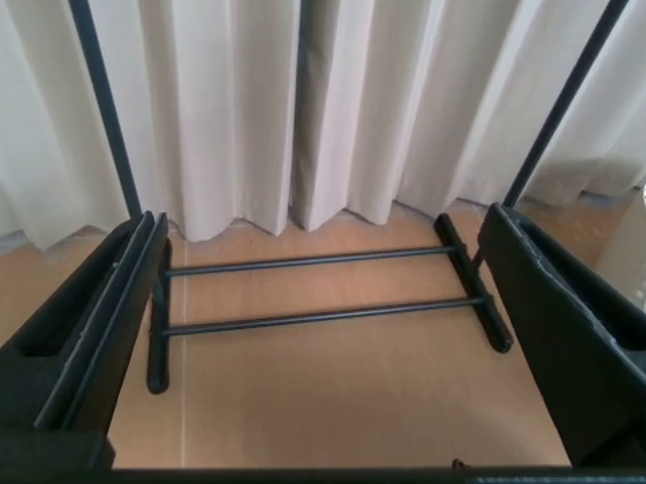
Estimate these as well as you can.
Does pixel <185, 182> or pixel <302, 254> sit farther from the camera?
Pixel <302, 254>
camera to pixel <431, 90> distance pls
102.5 centimetres
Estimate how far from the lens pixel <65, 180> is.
97.9 centimetres
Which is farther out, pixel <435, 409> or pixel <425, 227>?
Pixel <425, 227>
